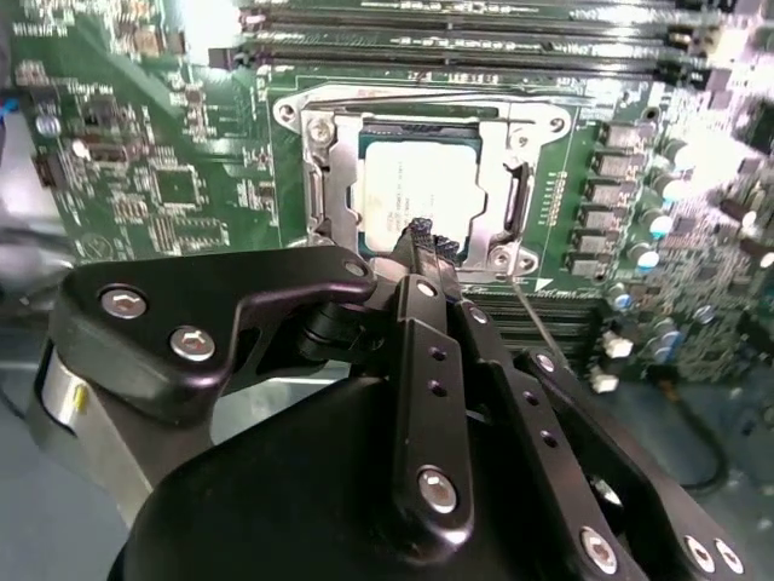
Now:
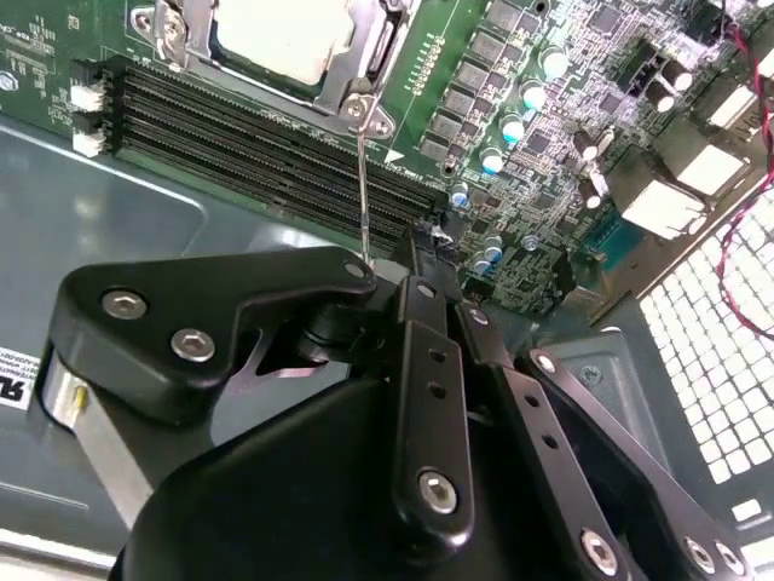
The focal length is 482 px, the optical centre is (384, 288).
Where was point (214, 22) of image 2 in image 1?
[361, 233]
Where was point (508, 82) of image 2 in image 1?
[638, 184]
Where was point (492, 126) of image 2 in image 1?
[633, 226]
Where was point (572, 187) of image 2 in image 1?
[733, 250]
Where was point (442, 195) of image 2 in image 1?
[600, 302]
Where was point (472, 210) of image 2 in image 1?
[633, 304]
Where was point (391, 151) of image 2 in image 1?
[539, 280]
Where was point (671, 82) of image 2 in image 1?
out of view
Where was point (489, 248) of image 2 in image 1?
[665, 335]
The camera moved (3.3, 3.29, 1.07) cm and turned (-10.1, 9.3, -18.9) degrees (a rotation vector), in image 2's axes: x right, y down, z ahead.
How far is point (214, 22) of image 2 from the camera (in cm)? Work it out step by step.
In image 1: (361, 233)
Lens distortion: small
With the camera's turn undone = (361, 233) rotated by (10.1, -9.3, 18.9) degrees = (315, 126)
Parallax in y = 126 - 22 = 104 px
Pixels from centre = 126 - 288 = -162 px
Depth = (focal length * move down - pixels from centre * move ahead) / parallax = (482 * 3.29 - (-162) * 1.07) / 104 = (1585.78 - (-173.34)) / 104 = 1759.12 / 104 = 16.9 cm
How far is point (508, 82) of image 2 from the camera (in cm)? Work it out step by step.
In image 1: (638, 184)
Lens distortion: small
With the camera's turn undone = (638, 184) rotated by (10.1, -9.3, 18.9) degrees = (586, 178)
Parallax in y = 178 - 82 = 96 px
Pixels from centre = 178 - 288 = -110 px
Depth = (focal length * move down - pixels from centre * move ahead) / parallax = (482 * 3.29 - (-110) * 1.07) / 96 = (1585.78 - (-117.7)) / 96 = 1703.48 / 96 = 17.7 cm
